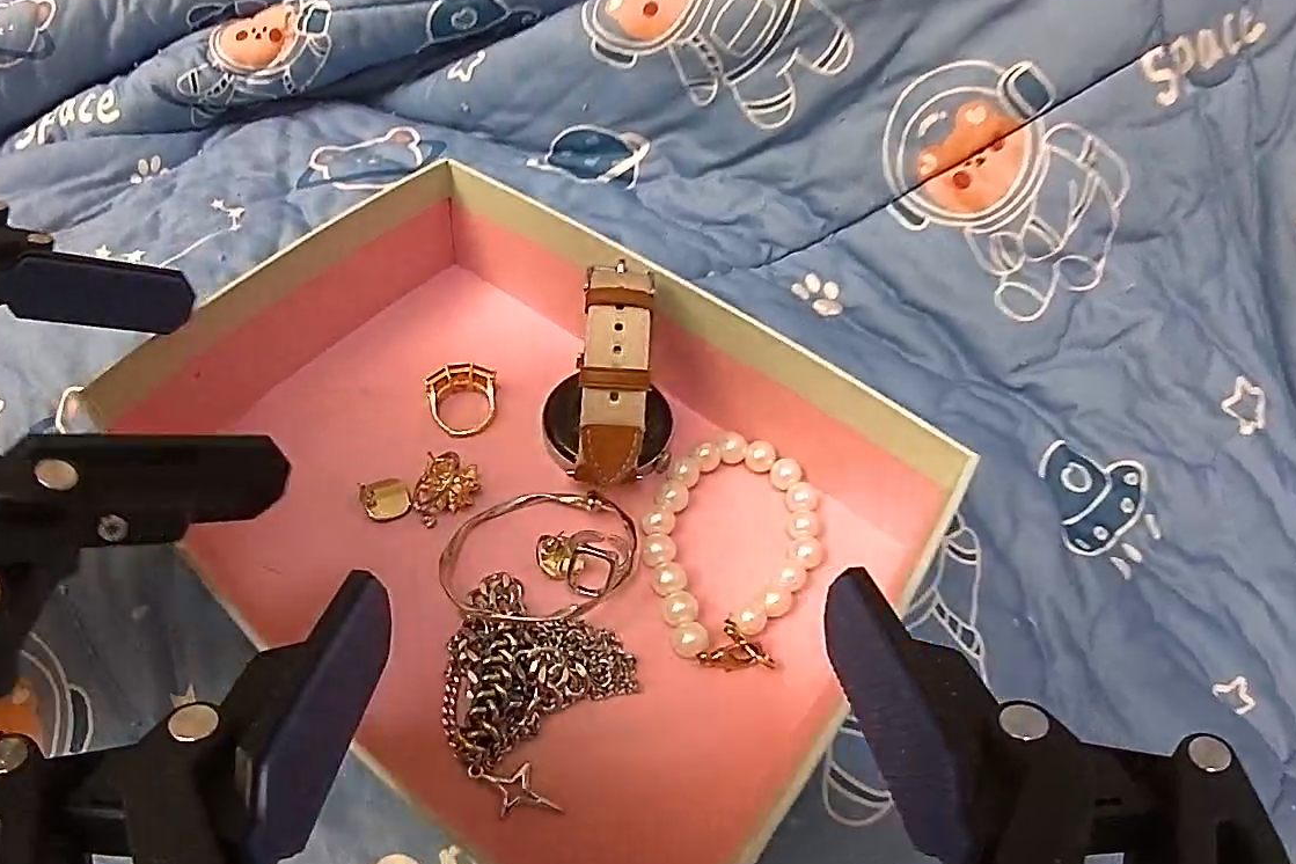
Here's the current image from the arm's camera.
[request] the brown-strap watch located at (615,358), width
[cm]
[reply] Best guess: 1.8cm.
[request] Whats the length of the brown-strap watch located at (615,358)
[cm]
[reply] I'd put the brown-strap watch located at (615,358) at 6.0cm.
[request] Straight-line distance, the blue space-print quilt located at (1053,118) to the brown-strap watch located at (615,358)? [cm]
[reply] Estimated: 19.6cm.
